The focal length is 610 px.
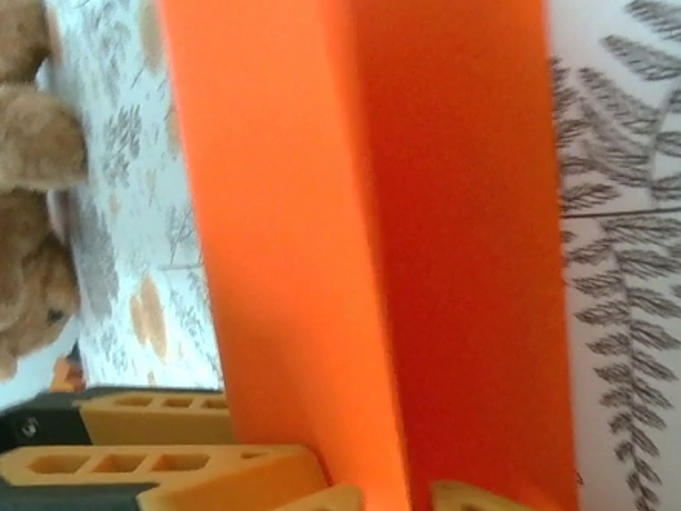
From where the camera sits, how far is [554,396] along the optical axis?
8.9 cm

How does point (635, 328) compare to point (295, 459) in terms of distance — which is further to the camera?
point (295, 459)

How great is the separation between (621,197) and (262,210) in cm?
6.7

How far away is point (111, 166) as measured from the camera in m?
0.342

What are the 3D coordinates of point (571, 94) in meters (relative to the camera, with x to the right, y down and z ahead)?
(0.031, -0.022, 0.080)

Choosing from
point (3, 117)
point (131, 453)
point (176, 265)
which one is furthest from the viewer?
point (3, 117)

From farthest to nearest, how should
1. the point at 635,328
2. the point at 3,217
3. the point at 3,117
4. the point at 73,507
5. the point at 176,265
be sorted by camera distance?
the point at 3,217 → the point at 3,117 → the point at 176,265 → the point at 73,507 → the point at 635,328

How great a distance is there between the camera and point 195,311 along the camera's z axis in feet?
0.823

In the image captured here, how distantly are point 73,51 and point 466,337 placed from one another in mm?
358

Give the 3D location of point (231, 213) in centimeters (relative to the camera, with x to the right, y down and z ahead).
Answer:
(-2.2, -0.8, 12.8)

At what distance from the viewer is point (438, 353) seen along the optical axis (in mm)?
94

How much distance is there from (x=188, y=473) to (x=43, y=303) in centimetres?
48.1

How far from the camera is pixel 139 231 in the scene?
12.29 inches

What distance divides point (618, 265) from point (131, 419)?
5.08 inches

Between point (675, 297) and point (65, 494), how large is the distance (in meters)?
0.102

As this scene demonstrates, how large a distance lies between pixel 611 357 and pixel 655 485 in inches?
0.71

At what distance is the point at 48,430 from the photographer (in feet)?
0.528

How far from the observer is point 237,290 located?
0.436 feet

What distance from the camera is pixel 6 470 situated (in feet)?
0.386

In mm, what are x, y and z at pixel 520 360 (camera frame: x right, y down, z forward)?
(27, 16, 90)

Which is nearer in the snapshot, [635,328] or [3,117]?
[635,328]

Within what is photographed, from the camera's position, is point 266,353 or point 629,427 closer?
point 629,427

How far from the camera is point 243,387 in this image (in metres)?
0.140
